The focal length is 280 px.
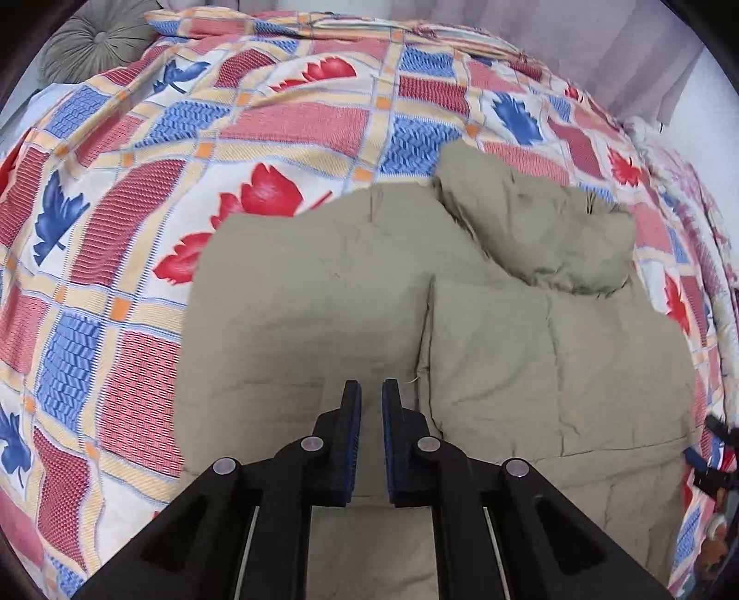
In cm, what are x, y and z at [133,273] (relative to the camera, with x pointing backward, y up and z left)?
(-17.0, 3.4, 19.3)

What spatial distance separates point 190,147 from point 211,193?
8.1cm

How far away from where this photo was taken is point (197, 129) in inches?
8.58

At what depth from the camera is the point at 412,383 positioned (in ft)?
0.518

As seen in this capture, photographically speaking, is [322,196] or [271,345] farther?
[322,196]

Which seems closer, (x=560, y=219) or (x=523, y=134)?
(x=560, y=219)

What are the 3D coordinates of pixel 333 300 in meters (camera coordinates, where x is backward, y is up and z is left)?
(-0.168, 0.009, 0.023)

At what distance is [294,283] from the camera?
0.549ft

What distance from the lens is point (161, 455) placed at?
0.441 ft

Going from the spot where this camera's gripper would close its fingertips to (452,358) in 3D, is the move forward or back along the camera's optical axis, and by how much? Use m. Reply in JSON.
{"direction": "forward", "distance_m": 0.026}

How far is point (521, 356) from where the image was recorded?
162mm

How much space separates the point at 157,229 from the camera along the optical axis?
185mm

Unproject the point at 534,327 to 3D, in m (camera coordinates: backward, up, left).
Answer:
(-0.171, -0.008, -0.110)

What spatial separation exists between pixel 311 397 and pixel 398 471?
3.31 inches

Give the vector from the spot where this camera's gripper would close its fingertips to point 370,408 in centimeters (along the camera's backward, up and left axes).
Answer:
(-1.8, -1.5, 0.0)

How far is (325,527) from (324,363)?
0.096 metres

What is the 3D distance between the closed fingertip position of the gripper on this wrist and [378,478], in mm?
52

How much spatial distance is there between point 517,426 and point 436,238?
0.141 meters

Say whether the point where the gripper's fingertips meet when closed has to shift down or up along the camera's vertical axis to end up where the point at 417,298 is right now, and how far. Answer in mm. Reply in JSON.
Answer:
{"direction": "up", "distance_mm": 46}

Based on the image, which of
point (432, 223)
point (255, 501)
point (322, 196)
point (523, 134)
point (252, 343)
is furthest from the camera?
point (523, 134)

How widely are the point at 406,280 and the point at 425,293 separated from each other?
0.015 meters

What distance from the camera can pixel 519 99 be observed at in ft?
1.024

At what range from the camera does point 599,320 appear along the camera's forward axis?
0.188 meters

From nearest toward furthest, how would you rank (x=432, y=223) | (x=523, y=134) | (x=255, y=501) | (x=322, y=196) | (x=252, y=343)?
(x=255, y=501)
(x=252, y=343)
(x=432, y=223)
(x=322, y=196)
(x=523, y=134)

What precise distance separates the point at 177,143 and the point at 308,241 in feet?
0.710

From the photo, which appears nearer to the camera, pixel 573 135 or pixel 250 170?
pixel 250 170

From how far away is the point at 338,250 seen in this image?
18.2cm
